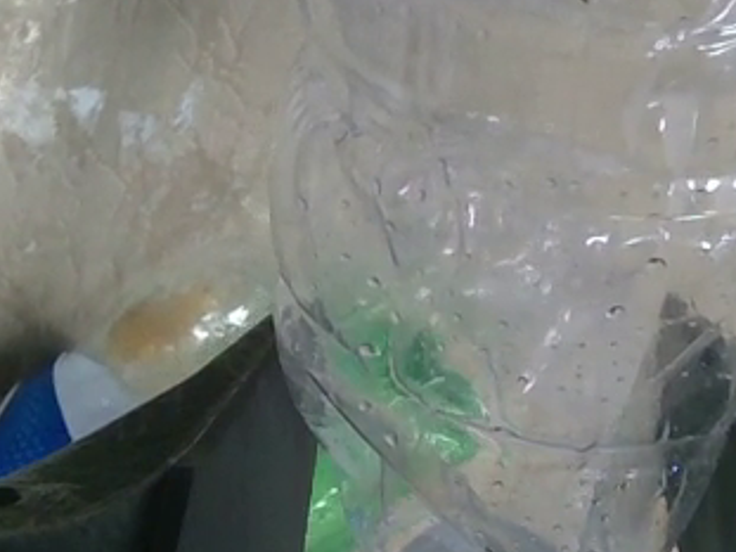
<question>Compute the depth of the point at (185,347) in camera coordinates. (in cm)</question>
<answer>31.3 cm.</answer>
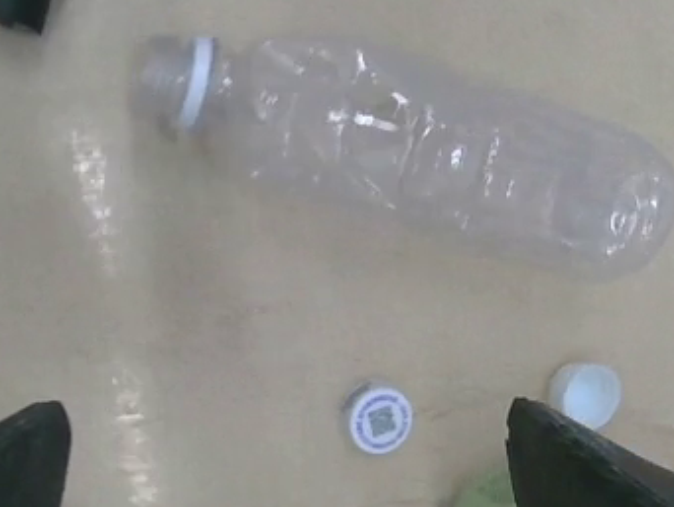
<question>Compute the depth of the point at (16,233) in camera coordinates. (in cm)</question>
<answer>28.1 cm.</answer>
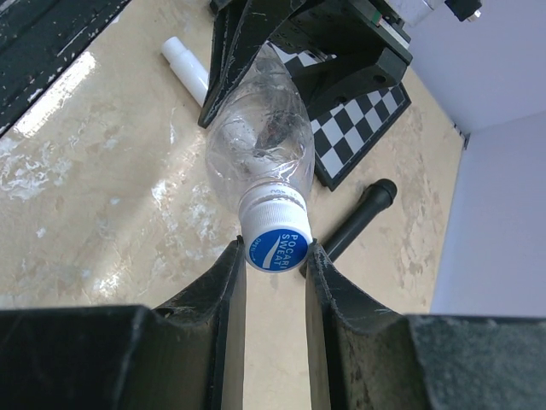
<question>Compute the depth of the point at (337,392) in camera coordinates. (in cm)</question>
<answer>6.8 cm.</answer>
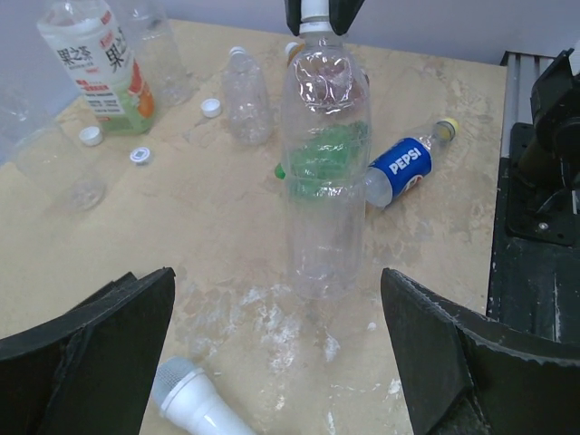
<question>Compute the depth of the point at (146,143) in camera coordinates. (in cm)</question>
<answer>54.5 cm.</answer>
